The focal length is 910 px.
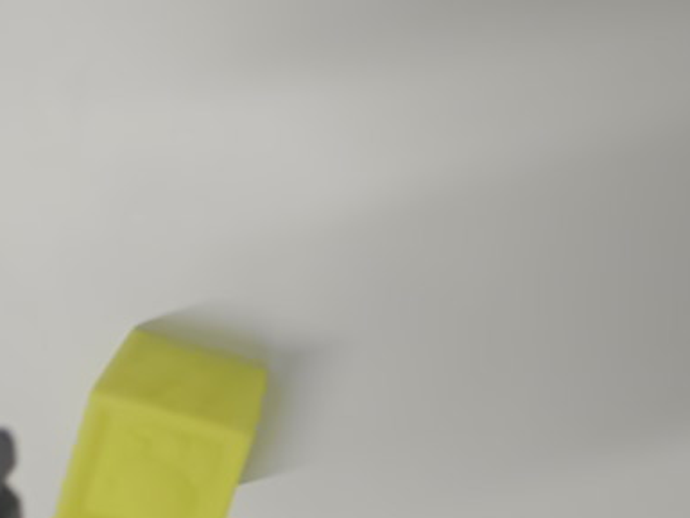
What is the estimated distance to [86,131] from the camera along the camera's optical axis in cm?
32.9

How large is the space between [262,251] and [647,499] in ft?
0.604

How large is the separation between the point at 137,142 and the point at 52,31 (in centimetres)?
4.7

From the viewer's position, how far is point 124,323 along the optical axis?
1.147ft

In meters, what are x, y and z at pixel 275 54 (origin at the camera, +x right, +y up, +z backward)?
(-0.025, 0.072, -0.319)

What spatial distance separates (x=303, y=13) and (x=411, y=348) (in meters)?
0.132

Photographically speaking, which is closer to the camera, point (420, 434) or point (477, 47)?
point (477, 47)

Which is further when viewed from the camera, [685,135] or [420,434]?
[420,434]

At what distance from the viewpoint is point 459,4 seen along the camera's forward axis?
1.026 ft

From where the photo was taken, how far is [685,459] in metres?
0.361

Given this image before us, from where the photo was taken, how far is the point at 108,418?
30.2 cm

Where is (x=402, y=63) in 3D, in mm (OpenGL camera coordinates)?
(20, 69, -319)

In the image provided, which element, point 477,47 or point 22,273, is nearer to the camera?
point 477,47

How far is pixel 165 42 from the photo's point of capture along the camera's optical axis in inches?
12.56

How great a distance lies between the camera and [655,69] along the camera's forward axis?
317mm

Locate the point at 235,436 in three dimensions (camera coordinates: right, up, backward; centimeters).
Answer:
(-3.6, -5.8, -30.5)

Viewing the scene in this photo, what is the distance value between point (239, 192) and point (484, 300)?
101 millimetres

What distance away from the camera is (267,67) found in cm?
32.1

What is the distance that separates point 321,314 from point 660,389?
13.5 centimetres

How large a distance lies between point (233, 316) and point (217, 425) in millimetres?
54

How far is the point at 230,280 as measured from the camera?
1.128ft
